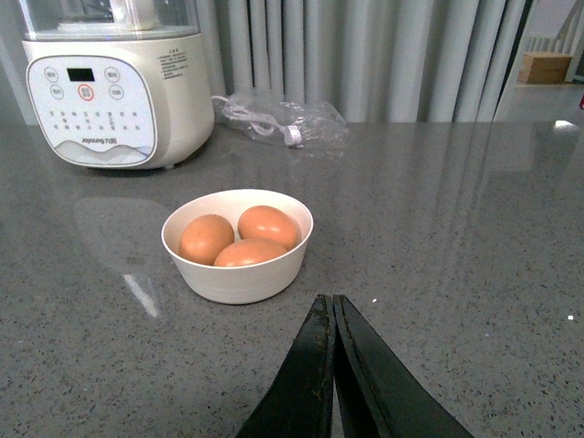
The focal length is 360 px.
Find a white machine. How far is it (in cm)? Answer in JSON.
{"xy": [119, 81], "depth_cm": 39.8}
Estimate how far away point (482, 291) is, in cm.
27.9
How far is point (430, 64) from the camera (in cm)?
67.0
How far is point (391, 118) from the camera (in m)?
0.711
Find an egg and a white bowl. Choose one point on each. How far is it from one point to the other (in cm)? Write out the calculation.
Egg: at (268, 223), depth ≈ 29.7 cm
White bowl: at (252, 283), depth ≈ 24.8 cm
Offset across the image ≈ 4.2 cm
Depth offset = 29.7 - 24.8 = 4.9 cm
Straight-line distance = √(offset across the image² + depth offset²) = √(4.2² + 4.9²) = 6.5 cm
